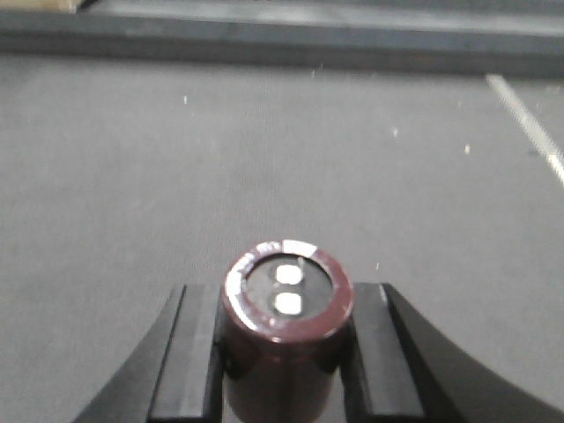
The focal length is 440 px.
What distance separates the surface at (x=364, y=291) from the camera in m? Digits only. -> 0.106
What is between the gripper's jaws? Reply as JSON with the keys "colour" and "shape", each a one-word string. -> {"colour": "maroon", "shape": "cylindrical"}
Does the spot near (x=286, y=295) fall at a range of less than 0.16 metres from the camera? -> Yes.
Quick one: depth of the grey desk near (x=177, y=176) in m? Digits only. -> 0.521
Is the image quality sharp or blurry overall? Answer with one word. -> Blurry
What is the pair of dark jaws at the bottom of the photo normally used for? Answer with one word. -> Gripping
